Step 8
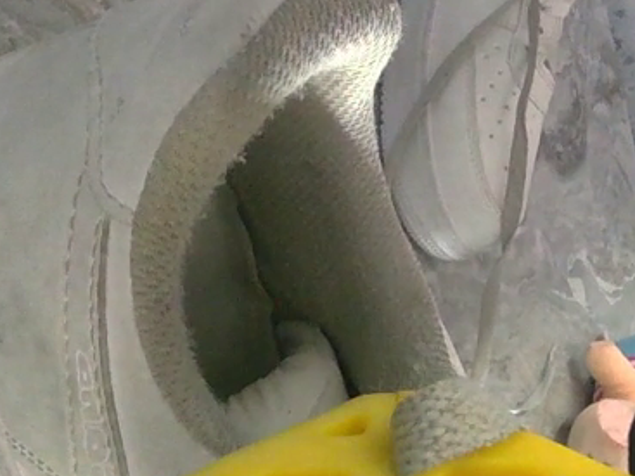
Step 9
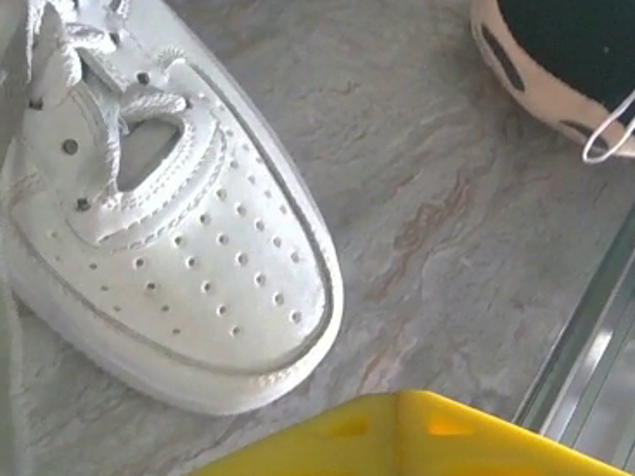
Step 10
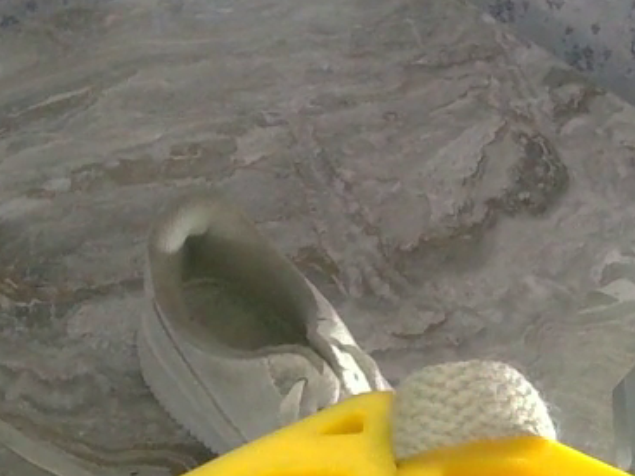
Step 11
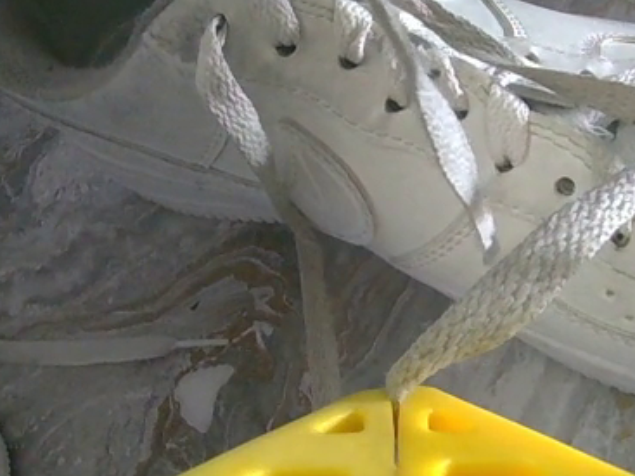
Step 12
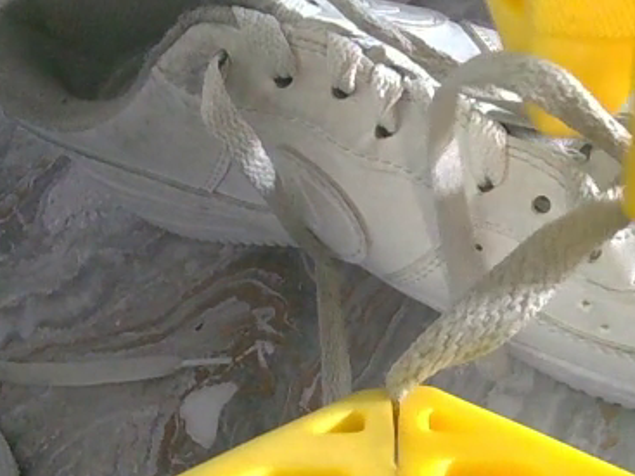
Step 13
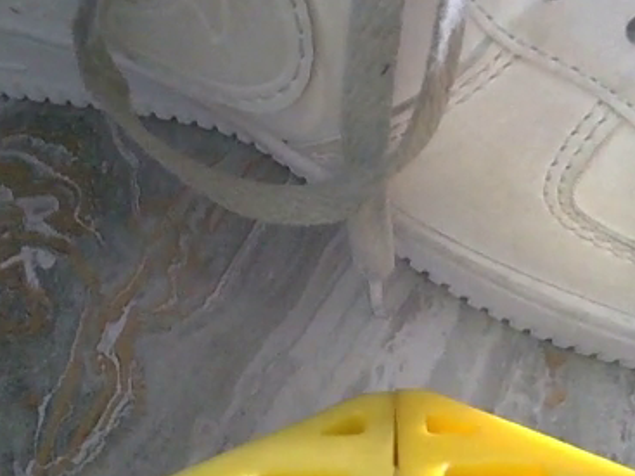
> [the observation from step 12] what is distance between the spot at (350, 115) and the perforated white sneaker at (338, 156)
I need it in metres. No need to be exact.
0.01
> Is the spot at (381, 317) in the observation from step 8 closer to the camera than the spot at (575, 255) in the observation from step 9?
yes
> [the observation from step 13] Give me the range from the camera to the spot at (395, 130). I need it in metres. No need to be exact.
0.10
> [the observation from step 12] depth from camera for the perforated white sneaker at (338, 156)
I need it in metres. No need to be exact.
0.16
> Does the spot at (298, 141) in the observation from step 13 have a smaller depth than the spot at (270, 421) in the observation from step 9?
yes
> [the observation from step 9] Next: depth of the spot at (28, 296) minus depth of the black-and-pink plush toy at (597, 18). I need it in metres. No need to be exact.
-0.05
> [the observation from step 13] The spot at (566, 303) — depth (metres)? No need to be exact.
0.12
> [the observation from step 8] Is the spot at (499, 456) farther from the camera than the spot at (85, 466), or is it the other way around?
spot at (85, 466)
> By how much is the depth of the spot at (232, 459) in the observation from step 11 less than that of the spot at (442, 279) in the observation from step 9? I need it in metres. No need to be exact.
0.21
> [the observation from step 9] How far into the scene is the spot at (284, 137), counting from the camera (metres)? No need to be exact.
0.27
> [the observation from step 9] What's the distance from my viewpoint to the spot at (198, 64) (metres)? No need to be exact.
0.21
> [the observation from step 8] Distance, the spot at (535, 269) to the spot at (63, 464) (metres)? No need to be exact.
0.35
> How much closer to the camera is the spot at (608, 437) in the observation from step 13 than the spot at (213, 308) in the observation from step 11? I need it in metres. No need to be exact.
0.10
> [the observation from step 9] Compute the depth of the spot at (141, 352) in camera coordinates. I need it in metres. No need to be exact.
0.20
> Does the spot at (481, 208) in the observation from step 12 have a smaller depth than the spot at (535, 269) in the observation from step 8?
yes
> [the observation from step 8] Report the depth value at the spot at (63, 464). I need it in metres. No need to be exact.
0.13
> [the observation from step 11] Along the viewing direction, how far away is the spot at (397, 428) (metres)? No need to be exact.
0.08
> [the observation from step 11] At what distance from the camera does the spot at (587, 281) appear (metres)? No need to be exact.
0.13
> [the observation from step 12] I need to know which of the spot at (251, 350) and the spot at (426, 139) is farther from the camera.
spot at (251, 350)
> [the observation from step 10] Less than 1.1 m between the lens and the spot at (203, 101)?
yes
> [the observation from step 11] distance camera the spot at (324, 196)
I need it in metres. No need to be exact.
0.16
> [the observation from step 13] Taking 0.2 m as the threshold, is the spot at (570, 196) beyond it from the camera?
no
